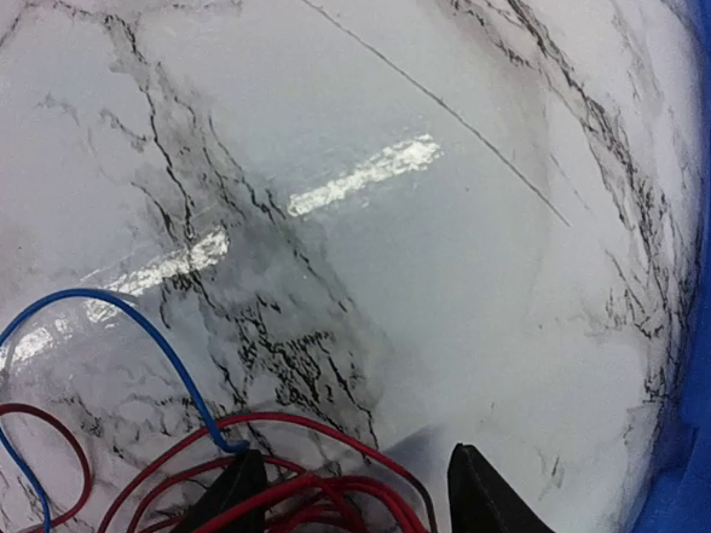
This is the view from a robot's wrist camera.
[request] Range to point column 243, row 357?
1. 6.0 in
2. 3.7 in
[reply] 2. 3.7 in
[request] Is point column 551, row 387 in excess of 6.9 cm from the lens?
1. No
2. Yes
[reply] 2. Yes
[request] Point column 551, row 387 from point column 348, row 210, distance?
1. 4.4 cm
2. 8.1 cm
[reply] 2. 8.1 cm
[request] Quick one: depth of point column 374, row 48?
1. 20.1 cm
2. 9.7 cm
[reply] 2. 9.7 cm
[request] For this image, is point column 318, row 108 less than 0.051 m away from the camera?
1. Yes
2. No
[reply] 2. No
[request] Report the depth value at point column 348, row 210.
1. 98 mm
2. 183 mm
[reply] 1. 98 mm
